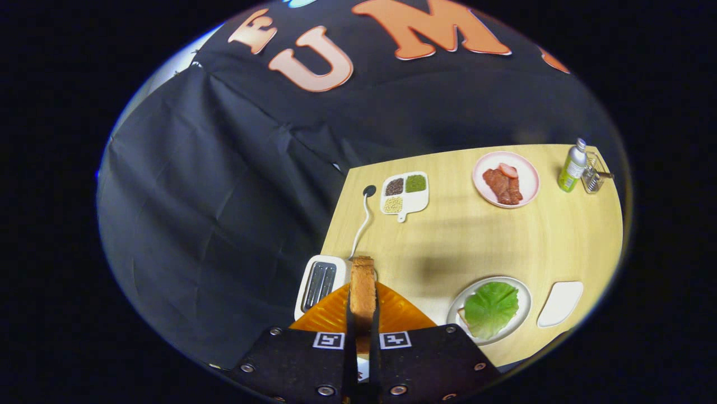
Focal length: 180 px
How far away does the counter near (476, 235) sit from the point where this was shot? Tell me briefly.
Depth: 0.393m.
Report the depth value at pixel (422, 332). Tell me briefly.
About 0.065m from the camera.
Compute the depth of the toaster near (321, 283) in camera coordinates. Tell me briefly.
It's about 0.376m away.
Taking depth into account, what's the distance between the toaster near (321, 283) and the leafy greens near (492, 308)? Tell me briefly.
It's about 0.386m.
